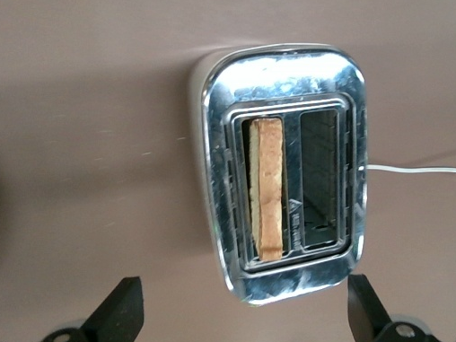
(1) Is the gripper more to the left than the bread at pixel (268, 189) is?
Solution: Yes.
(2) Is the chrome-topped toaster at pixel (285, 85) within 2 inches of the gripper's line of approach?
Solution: No.
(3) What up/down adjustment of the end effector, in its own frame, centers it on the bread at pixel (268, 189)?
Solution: Should be 0.7 inches up.
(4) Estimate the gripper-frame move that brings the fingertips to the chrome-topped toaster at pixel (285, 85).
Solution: Move the gripper 1.0 inches right, 4.0 inches up and 5.5 inches forward.
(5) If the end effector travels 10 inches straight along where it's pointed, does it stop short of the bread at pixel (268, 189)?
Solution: No.
